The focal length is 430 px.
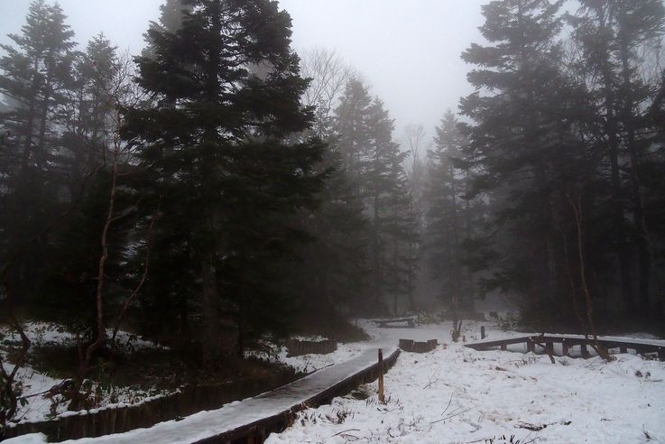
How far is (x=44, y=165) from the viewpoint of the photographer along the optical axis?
24.9 metres

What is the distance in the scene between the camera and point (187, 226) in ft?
42.2

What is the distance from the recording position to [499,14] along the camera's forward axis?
28047 millimetres

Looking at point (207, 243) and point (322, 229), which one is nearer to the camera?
point (207, 243)

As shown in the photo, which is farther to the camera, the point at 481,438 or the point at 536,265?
the point at 536,265

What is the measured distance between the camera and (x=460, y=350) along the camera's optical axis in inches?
787

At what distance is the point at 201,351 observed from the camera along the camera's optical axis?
13.9 m

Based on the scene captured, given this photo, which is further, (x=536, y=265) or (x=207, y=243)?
(x=536, y=265)

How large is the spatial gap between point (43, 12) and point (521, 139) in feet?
107

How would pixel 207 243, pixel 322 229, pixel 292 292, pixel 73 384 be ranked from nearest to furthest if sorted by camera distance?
1. pixel 73 384
2. pixel 207 243
3. pixel 292 292
4. pixel 322 229

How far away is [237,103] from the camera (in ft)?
44.7

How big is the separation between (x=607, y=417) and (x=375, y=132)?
34827 millimetres

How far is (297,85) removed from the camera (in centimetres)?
1388

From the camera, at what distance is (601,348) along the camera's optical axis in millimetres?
16375

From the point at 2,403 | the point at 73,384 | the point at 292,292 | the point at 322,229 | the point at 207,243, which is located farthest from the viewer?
the point at 322,229

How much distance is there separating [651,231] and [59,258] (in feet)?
98.9

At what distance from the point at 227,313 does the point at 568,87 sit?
24243 mm

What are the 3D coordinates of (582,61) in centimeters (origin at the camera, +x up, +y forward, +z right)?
(1020, 2709, 1591)

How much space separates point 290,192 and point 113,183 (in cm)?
487

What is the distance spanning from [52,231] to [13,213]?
279cm

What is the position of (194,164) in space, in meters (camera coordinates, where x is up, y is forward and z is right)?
(1.71, 12.73, -4.13)

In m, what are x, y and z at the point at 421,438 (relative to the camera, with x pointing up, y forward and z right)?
(-4.25, 8.38, 1.76)

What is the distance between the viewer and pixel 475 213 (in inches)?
1719
